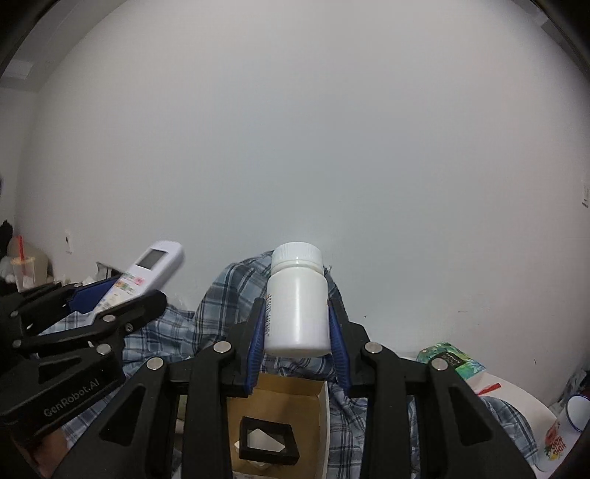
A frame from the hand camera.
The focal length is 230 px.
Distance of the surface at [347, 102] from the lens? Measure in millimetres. It's roughly 396 millimetres from the lens.
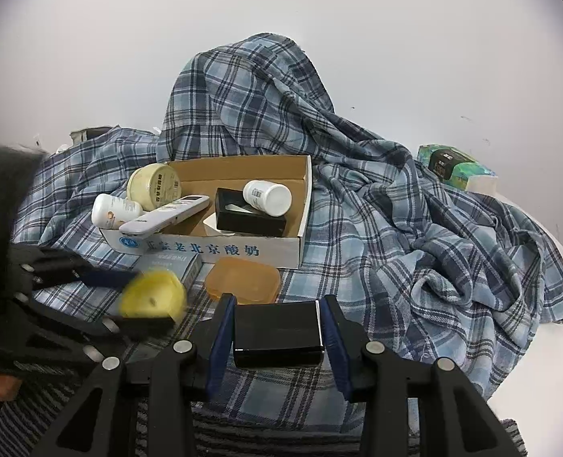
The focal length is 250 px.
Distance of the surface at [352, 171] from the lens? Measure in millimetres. It's roughly 317 millimetres from the lens.
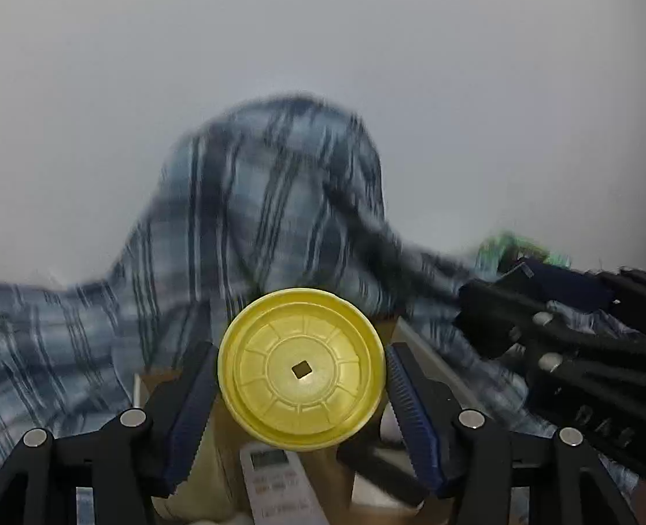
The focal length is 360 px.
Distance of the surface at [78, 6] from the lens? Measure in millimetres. It's roughly 223 millimetres from the lens.
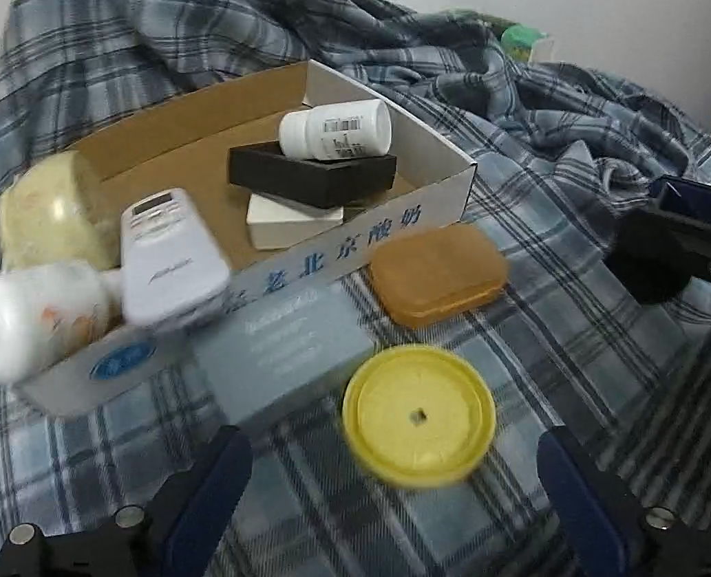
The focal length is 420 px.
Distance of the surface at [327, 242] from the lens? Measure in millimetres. It's roughly 179 millimetres from the lens.
